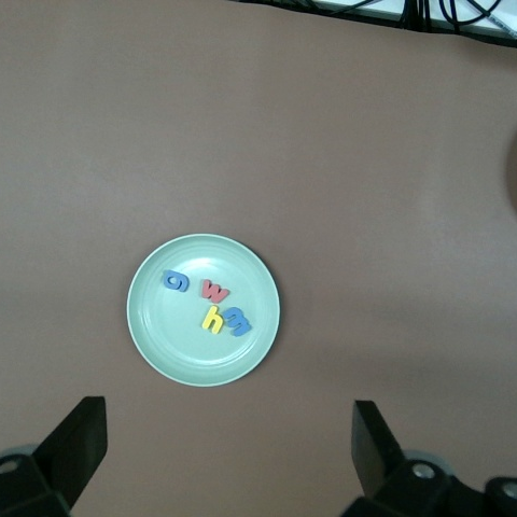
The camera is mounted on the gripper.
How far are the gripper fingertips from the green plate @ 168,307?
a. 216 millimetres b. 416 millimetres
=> b. 416 millimetres
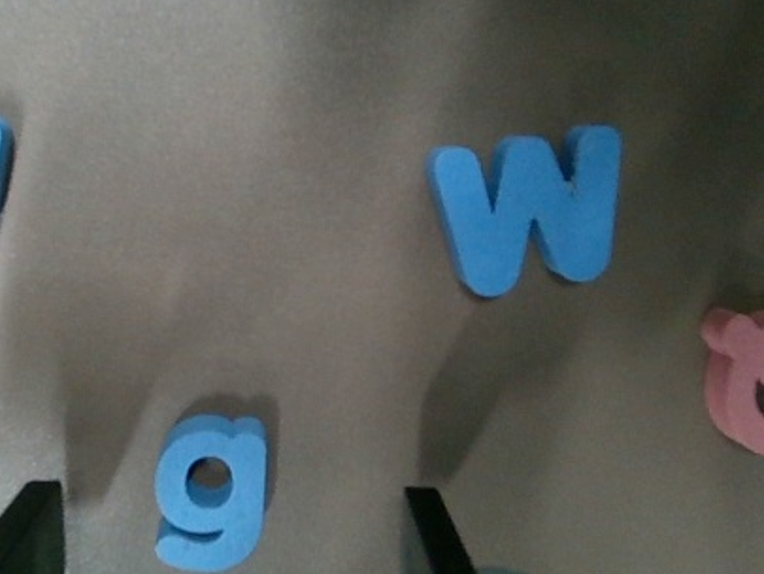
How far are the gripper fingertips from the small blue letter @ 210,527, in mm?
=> 9 millimetres.
